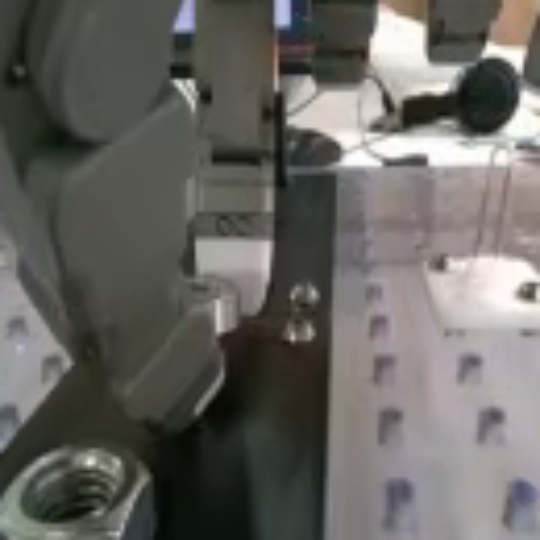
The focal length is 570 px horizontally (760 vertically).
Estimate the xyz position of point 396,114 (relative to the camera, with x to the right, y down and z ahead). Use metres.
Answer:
(0.235, -0.218, 1.041)

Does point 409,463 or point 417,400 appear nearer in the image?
point 409,463

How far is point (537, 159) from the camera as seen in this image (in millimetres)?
746

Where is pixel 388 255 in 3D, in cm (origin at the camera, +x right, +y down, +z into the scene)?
(5.1, -0.5, 24.1)

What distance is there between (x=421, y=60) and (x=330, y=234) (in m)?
0.867

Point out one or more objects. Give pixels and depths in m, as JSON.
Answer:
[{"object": "bearing", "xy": [72, 529], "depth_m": 0.074}]

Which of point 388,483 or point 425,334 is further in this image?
point 425,334

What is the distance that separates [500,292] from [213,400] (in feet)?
0.333

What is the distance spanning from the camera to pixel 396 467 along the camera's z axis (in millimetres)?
123

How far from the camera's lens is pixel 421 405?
0.469 ft

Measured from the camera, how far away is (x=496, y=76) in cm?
91.2

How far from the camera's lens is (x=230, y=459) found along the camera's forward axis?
11.8cm

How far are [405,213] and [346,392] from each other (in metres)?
0.158

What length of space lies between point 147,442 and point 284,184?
22.2cm

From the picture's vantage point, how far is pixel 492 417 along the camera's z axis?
0.135 m

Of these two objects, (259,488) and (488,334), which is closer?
(259,488)

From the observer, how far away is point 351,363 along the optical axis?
16.4 centimetres

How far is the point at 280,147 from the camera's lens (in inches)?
13.10
